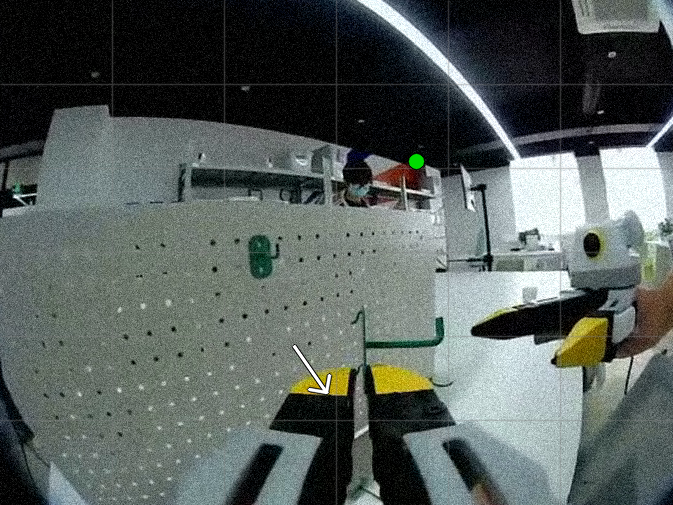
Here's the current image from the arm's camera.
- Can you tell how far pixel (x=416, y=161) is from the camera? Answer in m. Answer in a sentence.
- The distance from the camera to pixel (x=416, y=161) is 4.76 m.
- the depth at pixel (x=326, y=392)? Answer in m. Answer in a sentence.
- Pixel (x=326, y=392) is at a depth of 0.08 m.
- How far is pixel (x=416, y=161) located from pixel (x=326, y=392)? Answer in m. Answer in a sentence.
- The real-world distance between pixel (x=416, y=161) and pixel (x=326, y=392) is approximately 5.29 m.
